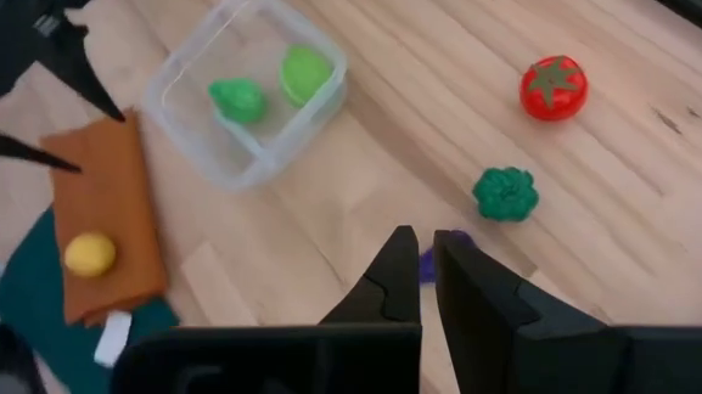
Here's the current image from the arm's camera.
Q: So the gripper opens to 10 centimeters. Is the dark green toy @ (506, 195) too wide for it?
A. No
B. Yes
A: A
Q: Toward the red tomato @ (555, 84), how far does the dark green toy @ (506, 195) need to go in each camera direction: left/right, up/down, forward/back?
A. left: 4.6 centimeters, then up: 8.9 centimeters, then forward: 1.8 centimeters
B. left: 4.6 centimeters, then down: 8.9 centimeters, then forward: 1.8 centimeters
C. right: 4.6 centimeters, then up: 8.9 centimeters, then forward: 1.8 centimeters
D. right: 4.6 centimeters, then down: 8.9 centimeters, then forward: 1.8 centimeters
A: C
